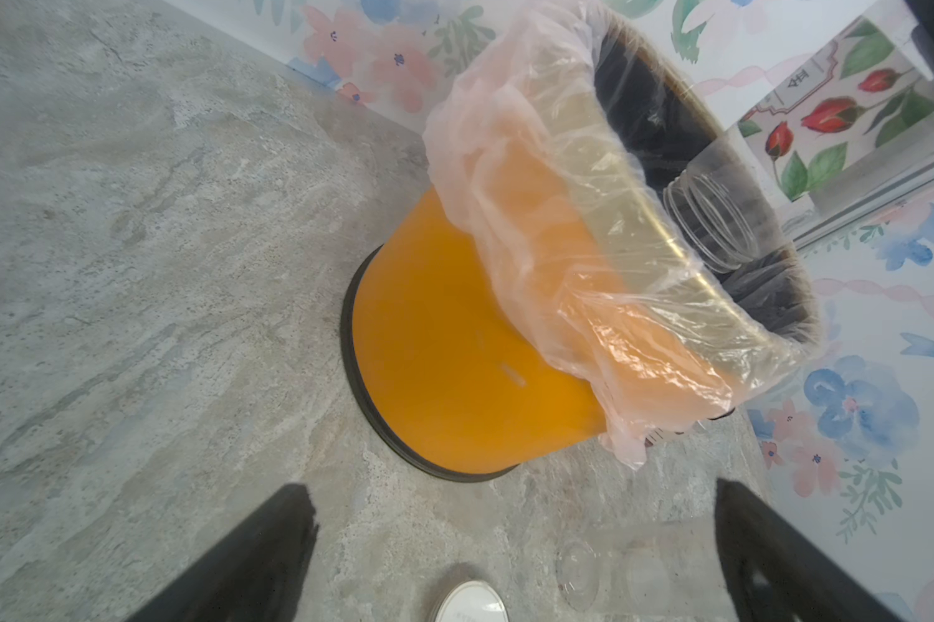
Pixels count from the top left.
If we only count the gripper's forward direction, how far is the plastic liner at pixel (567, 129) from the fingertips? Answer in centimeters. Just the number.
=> 10.5
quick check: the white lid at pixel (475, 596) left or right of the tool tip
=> left
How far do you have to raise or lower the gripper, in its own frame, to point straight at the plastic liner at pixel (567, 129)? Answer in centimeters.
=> 5.8 up
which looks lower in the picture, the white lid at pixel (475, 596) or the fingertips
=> the white lid at pixel (475, 596)
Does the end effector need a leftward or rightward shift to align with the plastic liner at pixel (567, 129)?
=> right
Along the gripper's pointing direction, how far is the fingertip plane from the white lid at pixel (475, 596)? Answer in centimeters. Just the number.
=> 10.4
